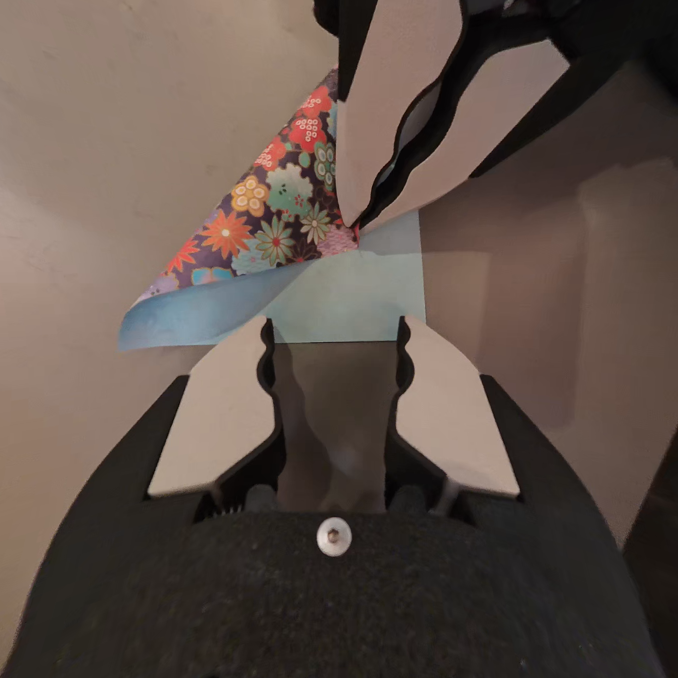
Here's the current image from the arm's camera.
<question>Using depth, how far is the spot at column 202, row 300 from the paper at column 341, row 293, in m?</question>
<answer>0.074 meters.</answer>
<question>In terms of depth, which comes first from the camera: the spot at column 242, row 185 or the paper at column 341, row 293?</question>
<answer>The spot at column 242, row 185.</answer>
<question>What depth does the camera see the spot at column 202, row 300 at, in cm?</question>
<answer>15.0 centimeters.</answer>
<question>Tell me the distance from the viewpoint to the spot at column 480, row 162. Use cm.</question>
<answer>11.2 centimeters.</answer>
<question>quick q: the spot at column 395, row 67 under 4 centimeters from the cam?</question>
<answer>No.</answer>
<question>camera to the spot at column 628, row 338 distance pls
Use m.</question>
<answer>0.145 meters.</answer>
